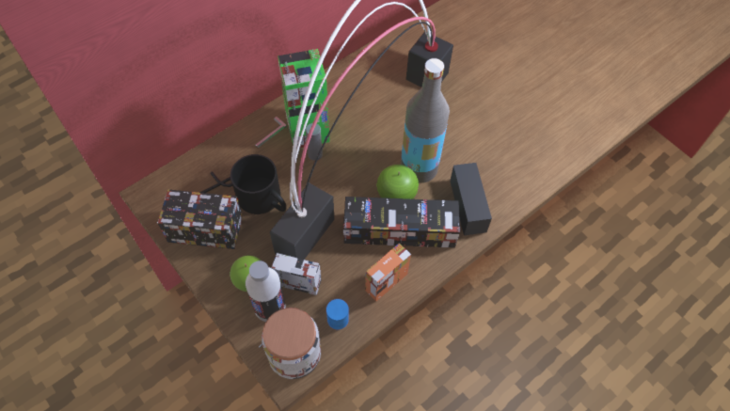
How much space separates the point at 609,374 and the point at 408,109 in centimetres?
120.9

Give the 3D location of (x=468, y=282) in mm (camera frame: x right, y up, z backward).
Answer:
(324, -240, -2102)

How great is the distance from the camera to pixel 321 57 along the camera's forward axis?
1.091 meters

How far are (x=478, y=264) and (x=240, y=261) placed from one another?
1.118 meters

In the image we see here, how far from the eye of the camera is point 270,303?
111.3 centimetres

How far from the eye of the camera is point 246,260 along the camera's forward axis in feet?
3.867

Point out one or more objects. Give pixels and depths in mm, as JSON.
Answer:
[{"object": "cylinder", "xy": [338, 314], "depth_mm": 1142}, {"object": "bottle", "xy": [425, 125], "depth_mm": 1166}, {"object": "box", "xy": [401, 222], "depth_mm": 1212}]

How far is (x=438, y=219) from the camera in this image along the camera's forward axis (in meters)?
1.216

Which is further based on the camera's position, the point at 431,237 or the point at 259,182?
the point at 259,182

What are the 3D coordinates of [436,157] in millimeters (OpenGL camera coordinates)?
(133, 90, -1265)

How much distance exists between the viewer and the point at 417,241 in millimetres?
1241

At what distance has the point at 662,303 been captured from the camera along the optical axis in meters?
2.077

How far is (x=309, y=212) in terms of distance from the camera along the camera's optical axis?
3.905 feet

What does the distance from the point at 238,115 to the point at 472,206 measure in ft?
2.345

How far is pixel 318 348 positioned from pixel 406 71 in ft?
2.089

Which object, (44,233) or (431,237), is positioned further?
(44,233)

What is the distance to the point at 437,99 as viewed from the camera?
114.0 cm
